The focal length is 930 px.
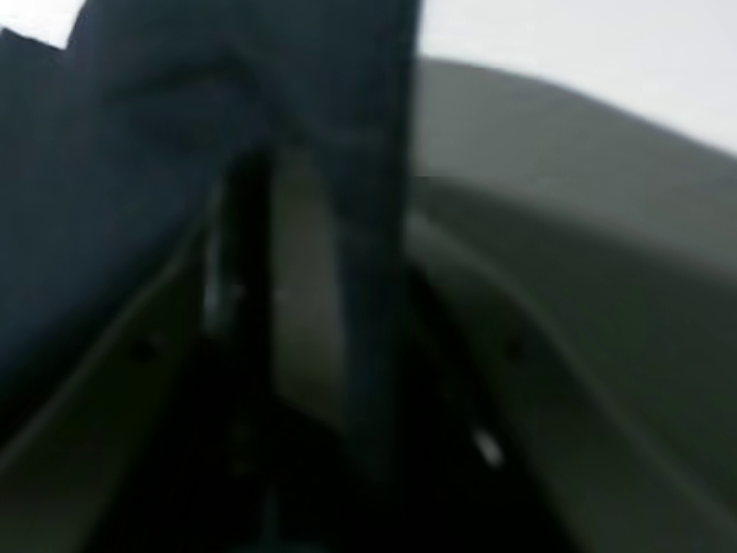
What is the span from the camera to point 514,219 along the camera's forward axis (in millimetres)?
164

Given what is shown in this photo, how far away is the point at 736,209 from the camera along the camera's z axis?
14.9 cm

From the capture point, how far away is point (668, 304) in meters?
0.153

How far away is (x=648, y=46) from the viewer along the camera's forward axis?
0.156 metres

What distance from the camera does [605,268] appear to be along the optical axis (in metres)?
0.157

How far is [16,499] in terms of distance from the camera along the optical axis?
66mm

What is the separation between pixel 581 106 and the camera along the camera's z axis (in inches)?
6.31

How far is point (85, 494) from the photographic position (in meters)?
0.067

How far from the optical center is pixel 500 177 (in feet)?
0.544
